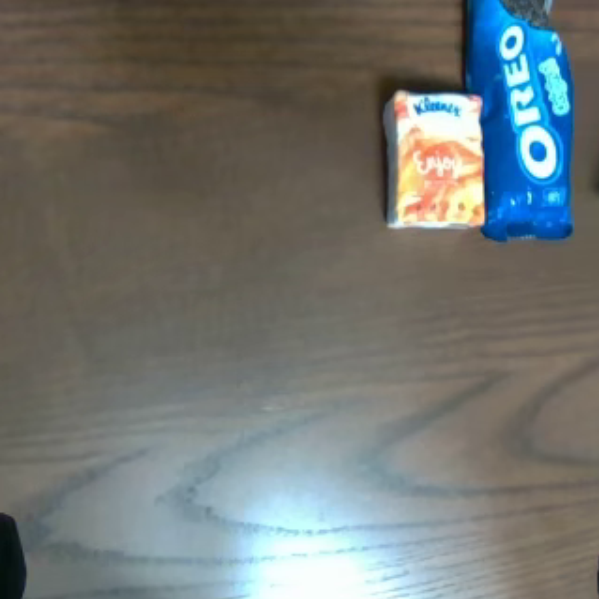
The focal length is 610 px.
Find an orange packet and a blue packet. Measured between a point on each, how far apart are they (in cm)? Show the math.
Orange packet: at (430, 121), depth ≈ 33.7 cm
Blue packet: at (519, 70), depth ≈ 33.9 cm
Difference in the image plane ≈ 5.8 cm
Depth difference = 33.9 − 33.7 = 0.2 cm
Total distance = √(difference in the image plane² + depth difference²) = √(5.8² + 0.2²) = 5.8 cm
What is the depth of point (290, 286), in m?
0.360
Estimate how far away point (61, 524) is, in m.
0.345
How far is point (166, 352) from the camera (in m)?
0.350
